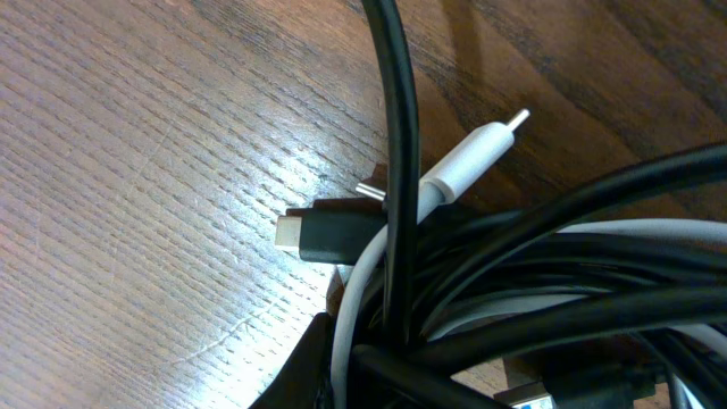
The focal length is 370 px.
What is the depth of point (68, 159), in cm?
9.5
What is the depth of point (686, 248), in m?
0.066
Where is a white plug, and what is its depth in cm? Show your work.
Location: (460, 168)
Edge pixels: (439, 188), (522, 109)
Size in the image = √((522 − 439)² + (188 − 109)²) = 115 px
Real size ≈ 2.4 cm
Depth = focal length × real size ÷ size in the image = 370 × 2.4 ÷ 115 = 7.7 cm
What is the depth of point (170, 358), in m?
0.113
